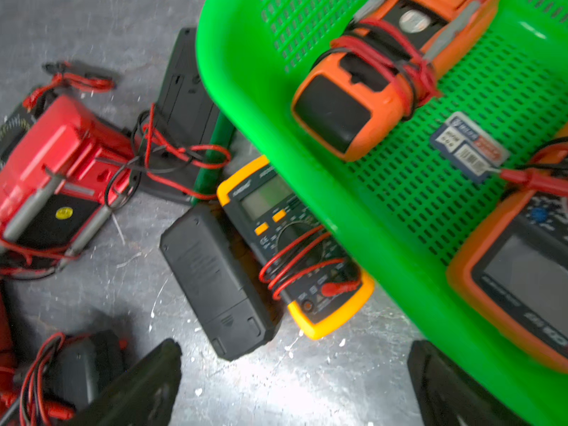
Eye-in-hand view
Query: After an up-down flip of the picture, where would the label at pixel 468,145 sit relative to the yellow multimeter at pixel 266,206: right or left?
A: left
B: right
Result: B
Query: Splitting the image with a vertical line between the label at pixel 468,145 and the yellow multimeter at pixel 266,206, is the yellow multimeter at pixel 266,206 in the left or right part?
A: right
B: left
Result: B
